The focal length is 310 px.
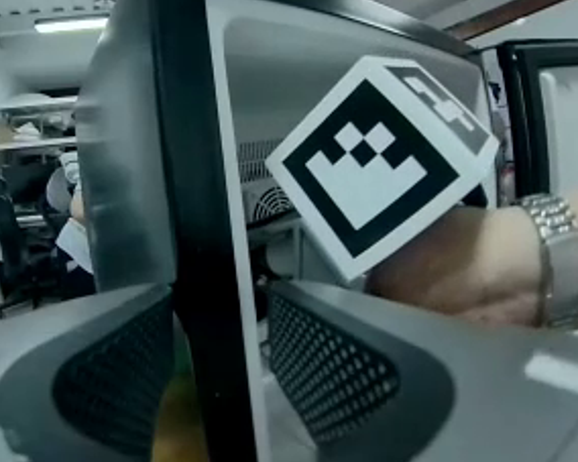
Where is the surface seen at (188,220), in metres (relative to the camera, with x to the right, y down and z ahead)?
(-0.036, -0.003, 0.108)

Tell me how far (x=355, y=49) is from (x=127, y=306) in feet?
0.592

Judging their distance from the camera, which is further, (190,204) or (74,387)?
(190,204)

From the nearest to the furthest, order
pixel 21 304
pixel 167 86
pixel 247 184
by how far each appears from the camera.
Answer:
1. pixel 167 86
2. pixel 247 184
3. pixel 21 304

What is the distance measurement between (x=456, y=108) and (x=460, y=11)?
478.8 cm

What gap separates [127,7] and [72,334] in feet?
0.344

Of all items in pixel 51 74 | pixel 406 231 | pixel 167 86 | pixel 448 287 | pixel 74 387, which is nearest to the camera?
pixel 74 387

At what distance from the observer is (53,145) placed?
2.509 meters

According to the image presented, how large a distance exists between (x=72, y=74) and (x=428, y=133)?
4.209m

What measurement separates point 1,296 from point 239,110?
118.41 inches

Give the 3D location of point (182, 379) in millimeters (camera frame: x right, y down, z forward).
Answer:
(-41, 64, 126)

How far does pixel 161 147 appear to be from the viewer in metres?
0.101

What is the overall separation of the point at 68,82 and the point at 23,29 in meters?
0.892

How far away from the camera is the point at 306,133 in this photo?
12.8cm

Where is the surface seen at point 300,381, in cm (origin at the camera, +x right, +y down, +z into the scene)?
(0.5, 5.0, 10.6)

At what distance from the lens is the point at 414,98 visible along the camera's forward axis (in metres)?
0.106

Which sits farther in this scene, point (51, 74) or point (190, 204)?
point (51, 74)

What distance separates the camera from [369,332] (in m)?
0.082

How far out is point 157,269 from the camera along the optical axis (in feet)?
0.368

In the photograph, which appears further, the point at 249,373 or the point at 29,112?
the point at 29,112

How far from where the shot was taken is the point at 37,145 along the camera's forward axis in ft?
7.949

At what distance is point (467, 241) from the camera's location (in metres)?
0.135

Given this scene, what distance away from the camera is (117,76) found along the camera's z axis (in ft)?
0.333
